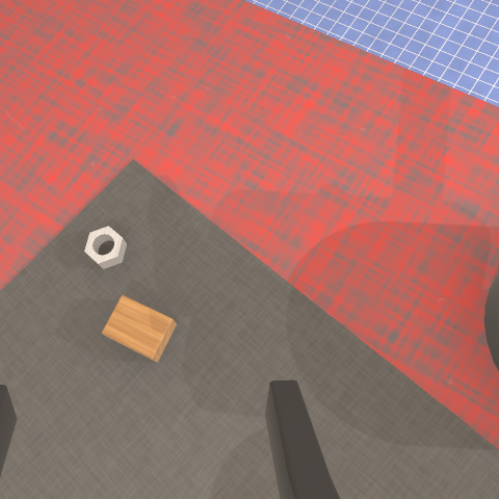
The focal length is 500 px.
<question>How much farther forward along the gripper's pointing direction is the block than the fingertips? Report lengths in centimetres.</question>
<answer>9.4 centimeters</answer>
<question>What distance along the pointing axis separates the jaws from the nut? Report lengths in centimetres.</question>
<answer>14.5 centimeters</answer>
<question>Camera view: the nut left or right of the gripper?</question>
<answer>left</answer>
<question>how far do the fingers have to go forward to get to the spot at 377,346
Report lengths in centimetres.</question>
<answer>8.5 centimeters</answer>
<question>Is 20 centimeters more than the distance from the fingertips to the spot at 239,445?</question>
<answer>yes</answer>
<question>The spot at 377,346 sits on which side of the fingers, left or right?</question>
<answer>right</answer>
